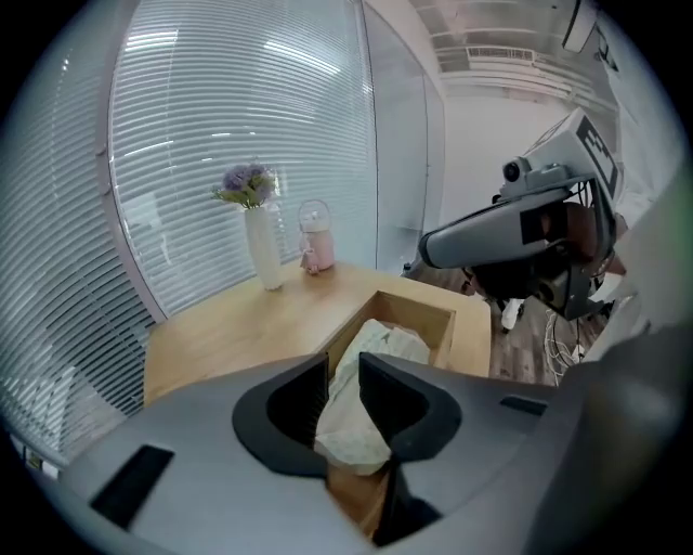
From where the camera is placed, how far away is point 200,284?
369 millimetres

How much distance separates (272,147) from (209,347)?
0.554 metres

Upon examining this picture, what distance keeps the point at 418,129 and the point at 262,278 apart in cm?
167.3

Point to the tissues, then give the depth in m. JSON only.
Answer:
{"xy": [351, 426], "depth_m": 0.122}

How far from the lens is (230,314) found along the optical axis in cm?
32.0

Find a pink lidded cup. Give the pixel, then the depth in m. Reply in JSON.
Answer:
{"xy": [315, 245], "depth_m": 0.448}

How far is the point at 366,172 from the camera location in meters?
0.752

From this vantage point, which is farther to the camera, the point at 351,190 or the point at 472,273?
the point at 351,190

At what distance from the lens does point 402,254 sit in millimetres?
1423

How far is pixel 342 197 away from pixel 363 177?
0.614 ft

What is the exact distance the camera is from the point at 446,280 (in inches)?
70.20

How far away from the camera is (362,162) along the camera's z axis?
0.706 metres

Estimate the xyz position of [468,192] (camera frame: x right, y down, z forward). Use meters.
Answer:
(1.917, -1.311, 2.061)

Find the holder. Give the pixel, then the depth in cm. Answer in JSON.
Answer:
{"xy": [434, 317], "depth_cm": 19.8}

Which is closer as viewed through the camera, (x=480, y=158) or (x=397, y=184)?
(x=397, y=184)

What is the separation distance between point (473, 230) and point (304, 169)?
601 millimetres

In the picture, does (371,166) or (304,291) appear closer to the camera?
(304,291)

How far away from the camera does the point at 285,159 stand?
0.448 meters

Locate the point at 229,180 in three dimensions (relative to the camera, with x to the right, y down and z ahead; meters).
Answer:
(-0.230, -0.186, 0.252)

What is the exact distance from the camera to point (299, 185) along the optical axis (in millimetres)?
518
